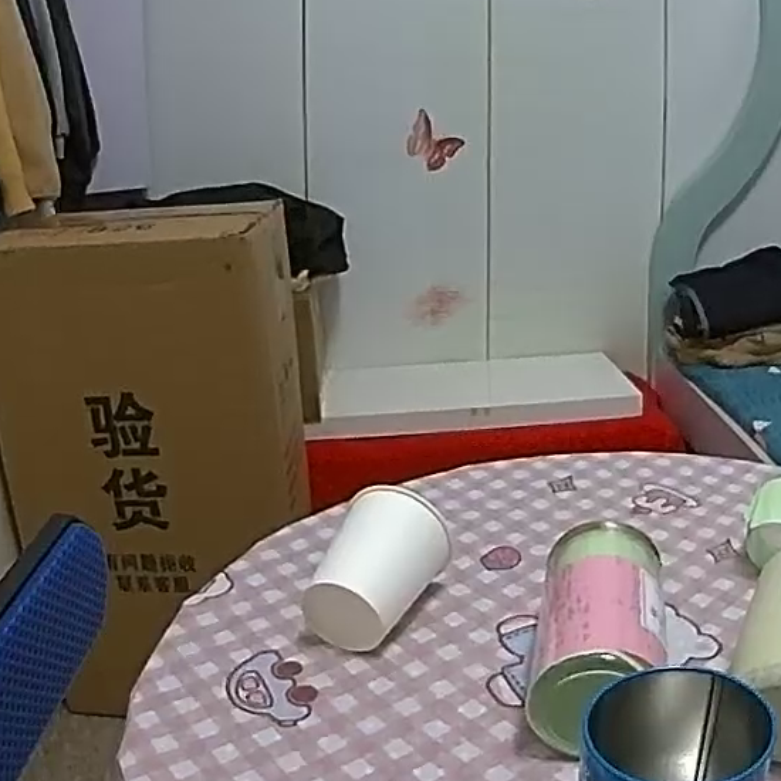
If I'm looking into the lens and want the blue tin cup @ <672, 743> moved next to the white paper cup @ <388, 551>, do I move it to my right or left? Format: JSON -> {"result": "right"}
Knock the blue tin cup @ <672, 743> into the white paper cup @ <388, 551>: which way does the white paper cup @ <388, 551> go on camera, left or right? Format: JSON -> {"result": "left"}
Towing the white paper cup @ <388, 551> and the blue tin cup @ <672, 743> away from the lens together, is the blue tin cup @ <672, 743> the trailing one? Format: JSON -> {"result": "yes"}
